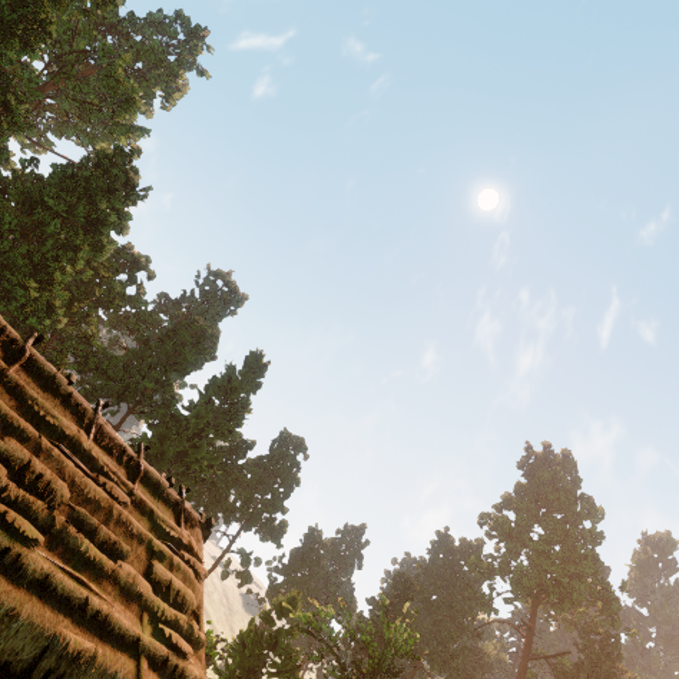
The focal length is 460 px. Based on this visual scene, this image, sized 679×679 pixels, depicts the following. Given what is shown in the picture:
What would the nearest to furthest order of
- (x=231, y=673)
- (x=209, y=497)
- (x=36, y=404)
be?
(x=36, y=404) < (x=231, y=673) < (x=209, y=497)

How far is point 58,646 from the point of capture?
23.5ft

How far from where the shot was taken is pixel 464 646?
5457 centimetres

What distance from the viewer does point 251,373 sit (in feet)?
186

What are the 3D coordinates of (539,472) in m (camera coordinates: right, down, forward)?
(30.47, 20.41, 66.55)

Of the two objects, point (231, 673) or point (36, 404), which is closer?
point (36, 404)

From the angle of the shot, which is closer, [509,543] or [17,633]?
[17,633]

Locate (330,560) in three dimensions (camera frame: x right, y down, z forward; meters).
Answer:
(-1.25, 33.59, 66.13)

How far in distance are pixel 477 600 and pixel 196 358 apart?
51.0 meters

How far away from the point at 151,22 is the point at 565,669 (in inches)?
3763

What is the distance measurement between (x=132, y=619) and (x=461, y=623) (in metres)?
62.5

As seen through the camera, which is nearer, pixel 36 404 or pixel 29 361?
pixel 36 404

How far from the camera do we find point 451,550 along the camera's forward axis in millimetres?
66310

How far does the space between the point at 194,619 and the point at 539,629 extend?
78.8 m

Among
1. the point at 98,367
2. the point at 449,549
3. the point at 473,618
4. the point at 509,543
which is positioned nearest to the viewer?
the point at 98,367

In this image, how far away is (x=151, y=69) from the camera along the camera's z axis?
58.4 m

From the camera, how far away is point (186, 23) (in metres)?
63.1

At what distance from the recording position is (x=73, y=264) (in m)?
35.9

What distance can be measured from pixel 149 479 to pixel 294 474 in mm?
47160

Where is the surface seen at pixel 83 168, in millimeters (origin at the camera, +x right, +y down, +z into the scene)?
(-20086, -13211, 38752)

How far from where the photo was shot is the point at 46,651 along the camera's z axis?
7.02 m

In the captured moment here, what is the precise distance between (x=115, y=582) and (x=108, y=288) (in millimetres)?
41186

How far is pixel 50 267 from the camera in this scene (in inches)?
1284
